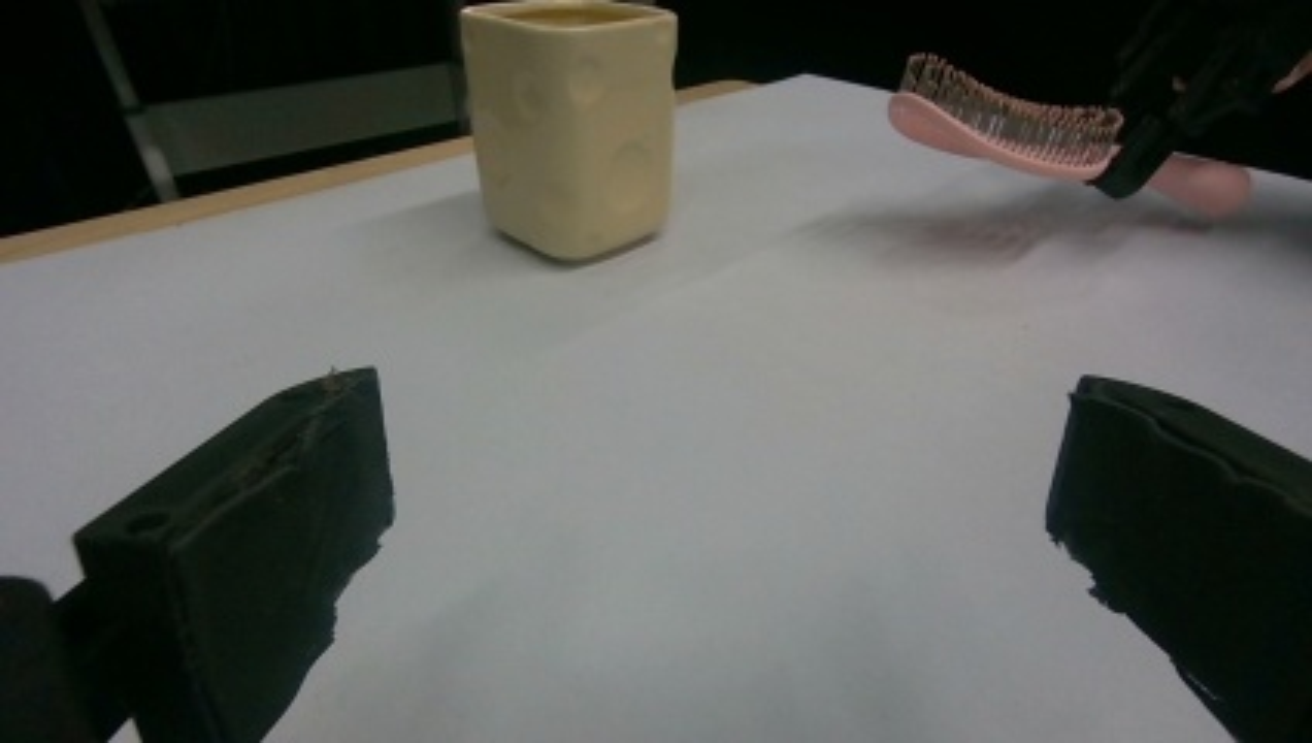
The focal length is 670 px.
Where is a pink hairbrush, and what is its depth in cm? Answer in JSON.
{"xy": [1050, 140], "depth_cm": 33.4}
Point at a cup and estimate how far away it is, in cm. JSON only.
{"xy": [567, 57], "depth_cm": 27.9}
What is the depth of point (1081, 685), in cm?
16.7
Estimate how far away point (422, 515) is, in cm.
20.5
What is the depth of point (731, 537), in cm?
20.2
